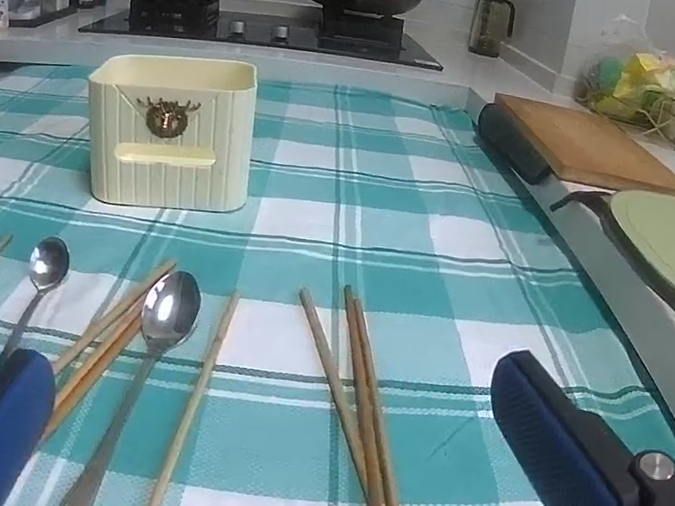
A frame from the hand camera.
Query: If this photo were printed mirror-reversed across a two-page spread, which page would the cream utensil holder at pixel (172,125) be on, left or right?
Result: right
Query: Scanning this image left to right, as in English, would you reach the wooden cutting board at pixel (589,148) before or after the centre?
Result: after
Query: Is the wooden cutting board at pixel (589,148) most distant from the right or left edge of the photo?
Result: left
